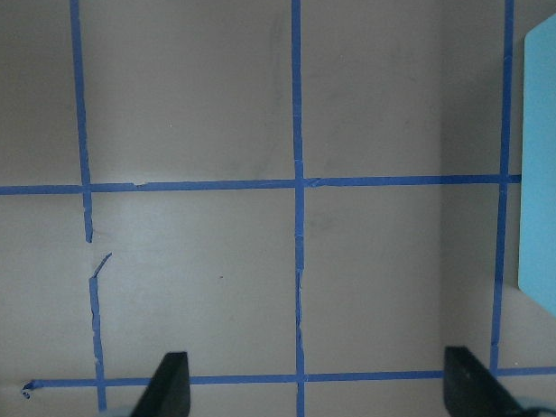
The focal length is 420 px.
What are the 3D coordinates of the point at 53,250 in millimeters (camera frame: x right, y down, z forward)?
(-265, 50, 497)

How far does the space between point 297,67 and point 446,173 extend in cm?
21.0

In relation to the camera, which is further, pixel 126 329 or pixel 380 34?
pixel 126 329

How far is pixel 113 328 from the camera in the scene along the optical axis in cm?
51.1

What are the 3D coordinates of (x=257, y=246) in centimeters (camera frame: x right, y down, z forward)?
(-2.4, 4.5, 49.4)

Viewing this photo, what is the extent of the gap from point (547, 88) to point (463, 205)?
0.149 metres

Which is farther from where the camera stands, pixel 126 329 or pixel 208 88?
pixel 126 329

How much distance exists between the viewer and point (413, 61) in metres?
0.462

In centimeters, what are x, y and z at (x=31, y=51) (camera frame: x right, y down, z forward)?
(-27.4, -17.4, 46.4)

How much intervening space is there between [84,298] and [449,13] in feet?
1.751

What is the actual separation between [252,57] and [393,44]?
158 mm

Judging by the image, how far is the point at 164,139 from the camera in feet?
1.565

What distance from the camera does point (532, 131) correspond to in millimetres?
447

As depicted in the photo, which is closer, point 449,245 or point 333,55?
point 333,55

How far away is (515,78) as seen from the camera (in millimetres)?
463

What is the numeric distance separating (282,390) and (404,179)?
0.298 m

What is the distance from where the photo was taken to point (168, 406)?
121 millimetres

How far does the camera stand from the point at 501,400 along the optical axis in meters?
0.110

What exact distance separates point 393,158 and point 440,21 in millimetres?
159

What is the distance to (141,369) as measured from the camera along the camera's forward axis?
518 millimetres

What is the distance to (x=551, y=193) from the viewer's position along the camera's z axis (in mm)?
418
